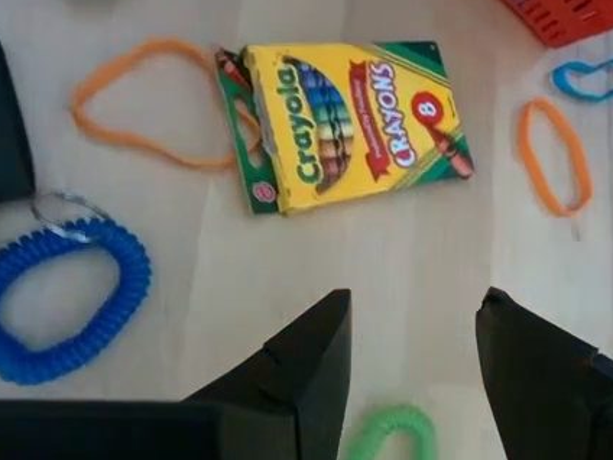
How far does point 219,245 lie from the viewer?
0.183 meters

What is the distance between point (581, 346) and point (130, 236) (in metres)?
0.144

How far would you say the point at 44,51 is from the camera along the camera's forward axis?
6.91 inches

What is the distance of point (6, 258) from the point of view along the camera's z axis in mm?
159

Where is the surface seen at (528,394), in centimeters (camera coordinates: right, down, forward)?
(3.7, 2.7, 7.4)

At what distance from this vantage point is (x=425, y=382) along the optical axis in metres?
0.200

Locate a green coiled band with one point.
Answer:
(392, 446)

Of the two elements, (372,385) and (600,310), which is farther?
(600,310)

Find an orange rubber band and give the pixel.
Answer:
(145, 101)

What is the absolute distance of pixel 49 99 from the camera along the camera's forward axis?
17.4 centimetres

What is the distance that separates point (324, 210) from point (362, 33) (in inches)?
3.53

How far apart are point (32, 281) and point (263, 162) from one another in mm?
88

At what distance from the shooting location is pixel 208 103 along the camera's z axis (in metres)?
0.191

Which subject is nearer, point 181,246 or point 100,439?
point 100,439

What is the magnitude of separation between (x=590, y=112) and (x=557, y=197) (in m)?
0.068

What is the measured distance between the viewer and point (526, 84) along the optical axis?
9.89 inches

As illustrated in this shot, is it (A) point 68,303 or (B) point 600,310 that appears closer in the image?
(A) point 68,303

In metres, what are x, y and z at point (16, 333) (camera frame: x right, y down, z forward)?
(-0.090, 0.032, 0.158)

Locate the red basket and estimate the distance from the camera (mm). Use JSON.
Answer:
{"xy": [573, 0], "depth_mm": 230}

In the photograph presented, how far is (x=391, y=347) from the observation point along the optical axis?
0.197m
